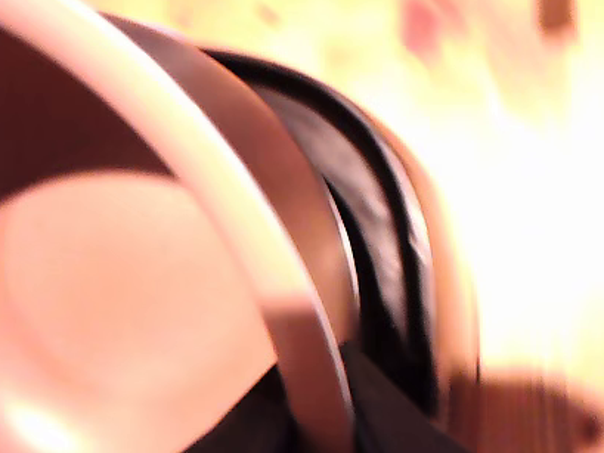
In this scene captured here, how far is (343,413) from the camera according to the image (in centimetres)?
10.1

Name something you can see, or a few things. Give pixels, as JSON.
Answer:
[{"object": "pot", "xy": [37, 300]}, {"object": "dark curved band", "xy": [383, 241]}]

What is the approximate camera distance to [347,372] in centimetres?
11.7

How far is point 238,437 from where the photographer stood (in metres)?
0.094

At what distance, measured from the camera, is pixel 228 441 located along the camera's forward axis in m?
0.094

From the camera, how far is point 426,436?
0.093 metres
